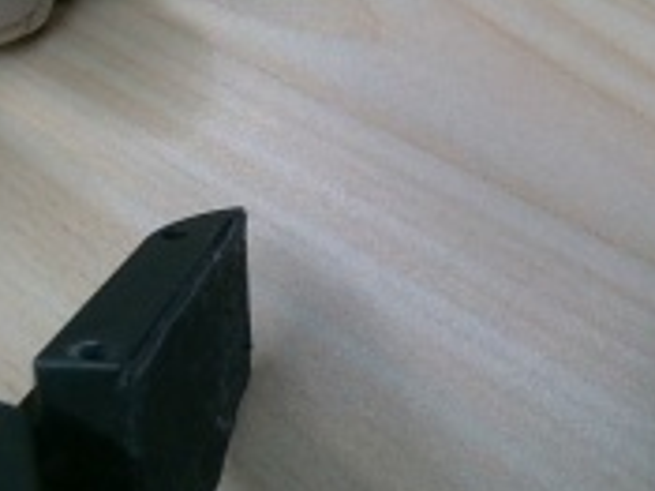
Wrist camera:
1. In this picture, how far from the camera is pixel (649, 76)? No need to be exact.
Roughly 13 centimeters.
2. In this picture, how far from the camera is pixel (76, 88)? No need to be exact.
Roughly 14 centimeters.
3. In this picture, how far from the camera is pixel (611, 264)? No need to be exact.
Roughly 11 centimeters.
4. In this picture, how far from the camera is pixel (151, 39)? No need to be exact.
Roughly 14 centimeters.
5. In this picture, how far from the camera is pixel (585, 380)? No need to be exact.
Roughly 11 centimeters.
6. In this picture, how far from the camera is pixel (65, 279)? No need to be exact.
Roughly 12 centimeters.
